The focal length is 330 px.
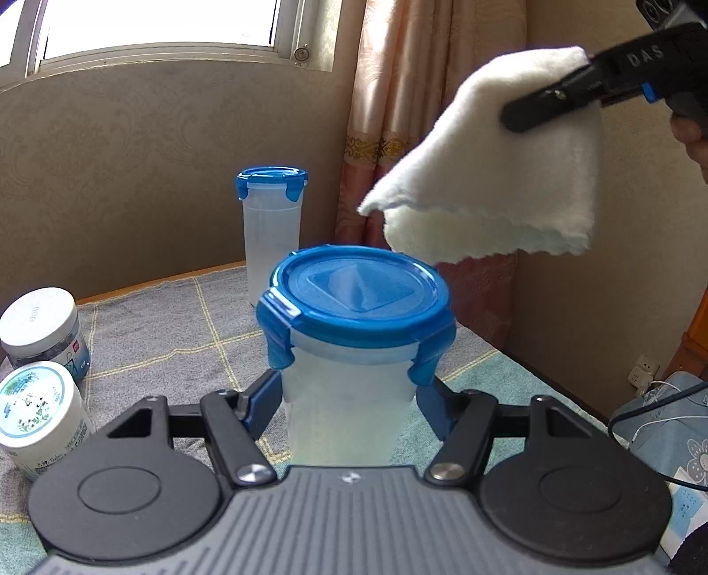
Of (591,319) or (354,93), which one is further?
(591,319)

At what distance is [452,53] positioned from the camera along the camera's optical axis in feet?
1.973

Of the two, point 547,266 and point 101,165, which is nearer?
point 101,165

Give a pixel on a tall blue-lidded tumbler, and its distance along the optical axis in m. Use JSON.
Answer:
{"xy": [271, 230], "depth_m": 0.350}

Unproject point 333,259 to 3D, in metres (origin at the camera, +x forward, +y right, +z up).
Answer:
(0.150, -0.008, 0.018)

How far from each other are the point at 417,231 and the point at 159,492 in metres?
0.214

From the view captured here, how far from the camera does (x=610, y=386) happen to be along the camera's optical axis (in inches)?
33.69

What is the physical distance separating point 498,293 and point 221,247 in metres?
0.847

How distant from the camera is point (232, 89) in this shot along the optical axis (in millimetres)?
538

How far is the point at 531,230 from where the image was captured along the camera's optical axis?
18.1 centimetres

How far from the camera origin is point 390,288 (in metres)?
0.130

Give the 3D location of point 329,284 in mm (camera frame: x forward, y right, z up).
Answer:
(129, -8, 5)

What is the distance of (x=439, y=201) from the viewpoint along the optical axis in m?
0.187

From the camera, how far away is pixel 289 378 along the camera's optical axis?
0.401 feet

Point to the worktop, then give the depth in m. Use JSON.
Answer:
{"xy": [146, 319], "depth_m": 0.349}

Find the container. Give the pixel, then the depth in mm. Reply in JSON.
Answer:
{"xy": [354, 354], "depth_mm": 106}

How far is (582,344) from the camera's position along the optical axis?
3.073ft

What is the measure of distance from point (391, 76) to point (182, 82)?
16.88 inches

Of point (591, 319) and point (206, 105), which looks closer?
point (206, 105)

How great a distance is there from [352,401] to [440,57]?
80.9cm
